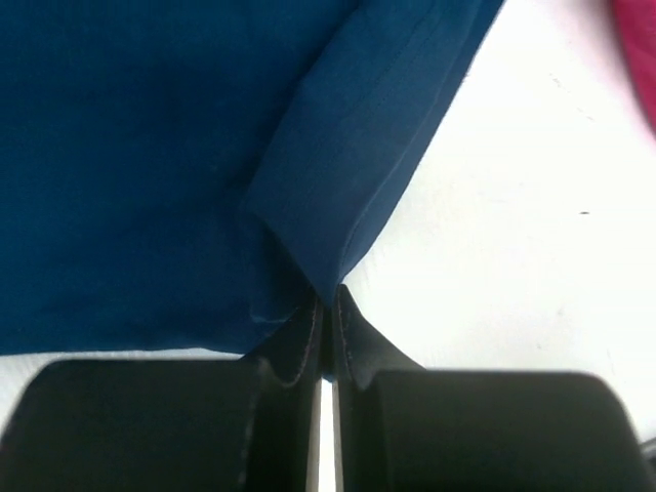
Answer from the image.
- viewer distance to the surface at (183, 44): 154 mm
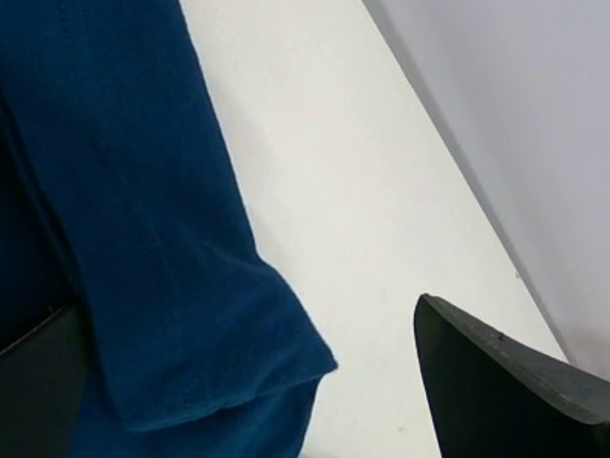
- viewer distance to the surface at (81, 323): 137 mm
